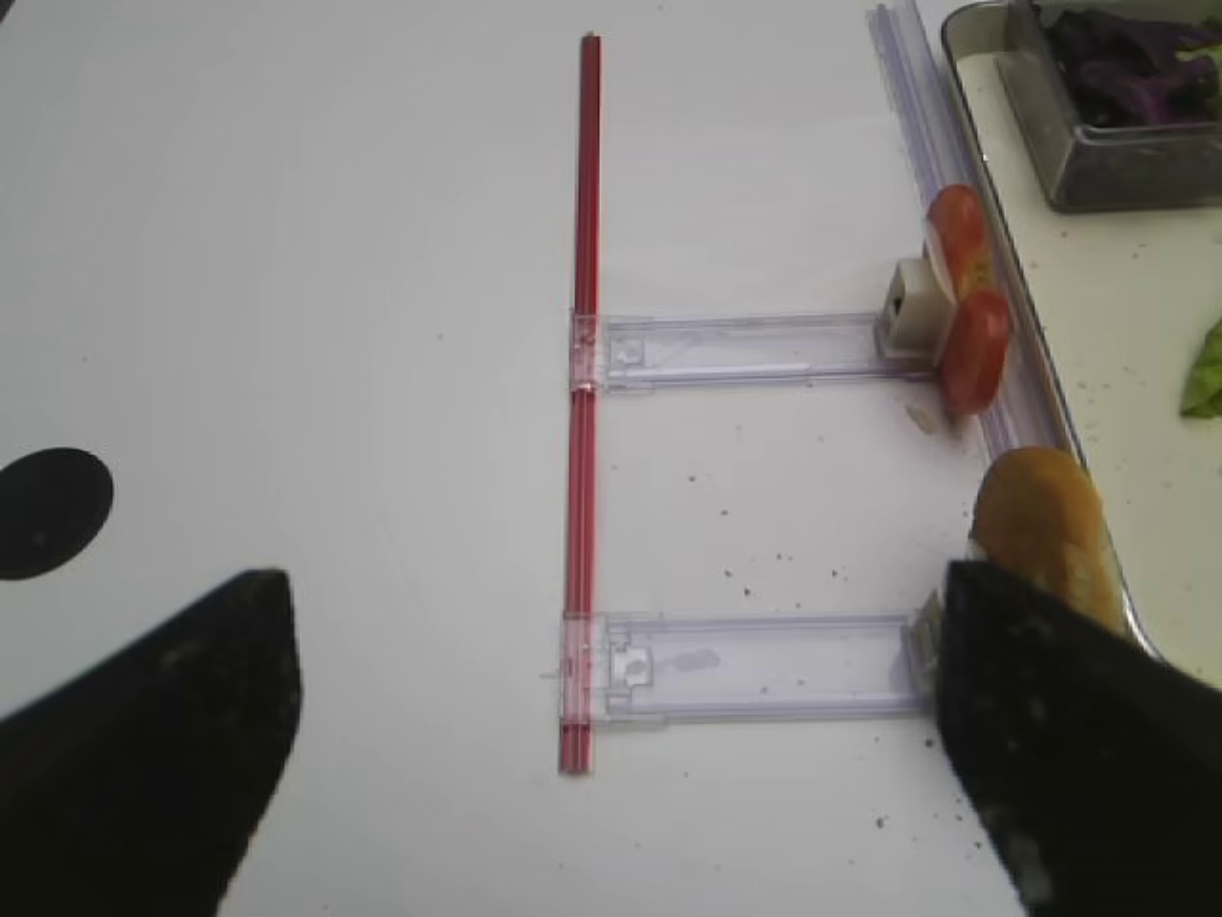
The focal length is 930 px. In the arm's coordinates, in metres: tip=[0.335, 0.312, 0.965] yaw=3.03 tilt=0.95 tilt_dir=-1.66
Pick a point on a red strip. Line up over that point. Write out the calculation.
Red strip: pixel (579, 587)
Spot straight below the gripper: (630, 869)
Error right in the picture ≈ -0.018 m
Error up in the picture ≈ 0.095 m
Picture right, in the arm's axes = (cos(yaw), sin(yaw)) = (cos(3.03), sin(3.03)) = (-0.994, 0.111)
Picture up, in the arm's axes = (-sin(yaw), cos(yaw)) = (-0.111, -0.994)
Move = error right × picture right + error up × picture up = -0.018 × (-0.994, 0.111) + 0.095 × (-0.111, -0.994) = (0.007, -0.096) m
Target = tip + move = (0.335, 0.312) + (0.007, -0.096) = (0.342, 0.216) m
Distance to move = √(0.007² + (-0.096)²) = 0.096 m
Lined up before moving (within 0.02 m)? 0.096 ≥ 0.02, so no
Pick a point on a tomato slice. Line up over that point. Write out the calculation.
Tomato slice: pixel (974, 354)
Spot straight below the gripper: (630, 869)
Error right in the picture ≈ 0.128 m
Error up in the picture ≈ 0.160 m
Picture right, in the arm's axes = (cos(yaw), sin(yaw)) = (cos(3.03), sin(3.03)) = (-0.994, 0.111)
Picture up, in the arm's axes = (-sin(yaw), cos(yaw)) = (-0.111, -0.994)
Move = error right × picture right + error up × picture up = 0.128 × (-0.994, 0.111) + 0.160 × (-0.111, -0.994) = (-0.145, -0.145) m
Target = tip + move = (0.335, 0.312) + (-0.145, -0.145) = (0.190, 0.167) m
Distance to move = √((-0.145)² + (-0.145)²) = 0.205 m
Lined up before moving (within 0.02 m)? 0.205 ≥ 0.02, so no
